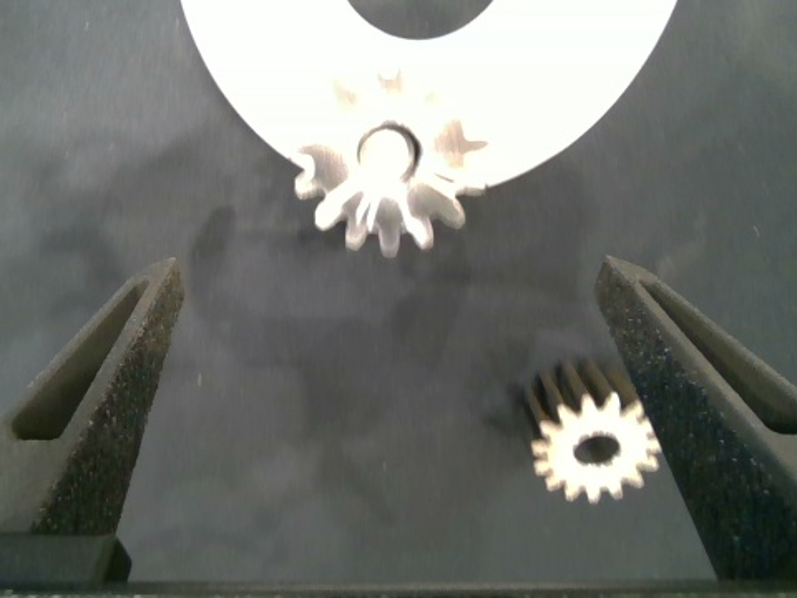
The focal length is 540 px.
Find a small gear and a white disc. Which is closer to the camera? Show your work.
Small gear: at (386, 166), depth ≈ 13.0 cm
White disc: at (533, 68), depth ≈ 15.4 cm
Comparison: 13.0 < 15.4
Answer: small gear
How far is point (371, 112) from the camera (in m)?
0.136
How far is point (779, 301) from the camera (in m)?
0.179
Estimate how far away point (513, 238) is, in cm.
17.9
